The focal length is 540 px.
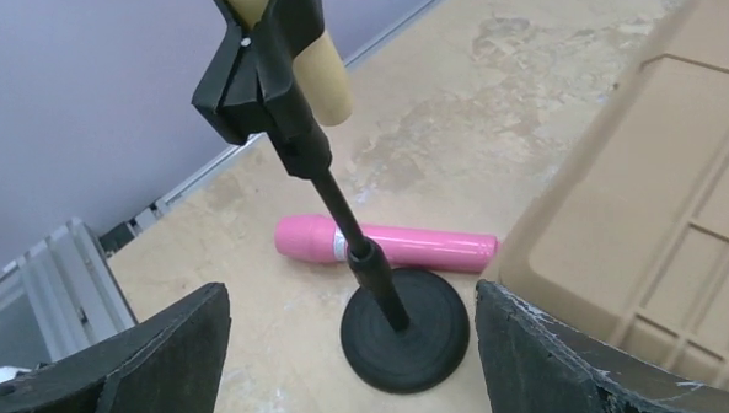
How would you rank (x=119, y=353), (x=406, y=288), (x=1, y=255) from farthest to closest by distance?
1. (x=1, y=255)
2. (x=406, y=288)
3. (x=119, y=353)

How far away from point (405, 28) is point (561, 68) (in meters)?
0.207

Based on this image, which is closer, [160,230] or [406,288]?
[406,288]

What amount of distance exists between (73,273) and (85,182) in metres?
0.103

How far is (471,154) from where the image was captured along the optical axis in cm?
54.0

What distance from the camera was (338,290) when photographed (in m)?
0.494

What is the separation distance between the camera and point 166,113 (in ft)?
2.000

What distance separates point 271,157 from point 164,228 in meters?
0.143

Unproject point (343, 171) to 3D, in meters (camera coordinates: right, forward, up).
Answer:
(-0.023, 0.569, 0.036)

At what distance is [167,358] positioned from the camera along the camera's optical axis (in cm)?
10.0

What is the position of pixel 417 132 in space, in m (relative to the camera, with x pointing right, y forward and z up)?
(0.055, 0.572, 0.078)

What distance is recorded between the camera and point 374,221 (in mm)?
525

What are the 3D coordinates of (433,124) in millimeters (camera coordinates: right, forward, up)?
(72, 572, 86)

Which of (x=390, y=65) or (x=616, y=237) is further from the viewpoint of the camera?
(x=390, y=65)

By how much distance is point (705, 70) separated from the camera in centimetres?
26.3

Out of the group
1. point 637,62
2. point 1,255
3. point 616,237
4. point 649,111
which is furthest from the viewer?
point 1,255

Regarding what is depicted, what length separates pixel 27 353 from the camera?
559mm

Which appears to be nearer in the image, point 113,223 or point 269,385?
point 269,385

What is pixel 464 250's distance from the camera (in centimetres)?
45.9

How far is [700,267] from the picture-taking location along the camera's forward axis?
213mm

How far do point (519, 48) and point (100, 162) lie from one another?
484 millimetres

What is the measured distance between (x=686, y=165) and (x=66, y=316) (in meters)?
0.572

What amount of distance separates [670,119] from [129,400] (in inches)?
10.16
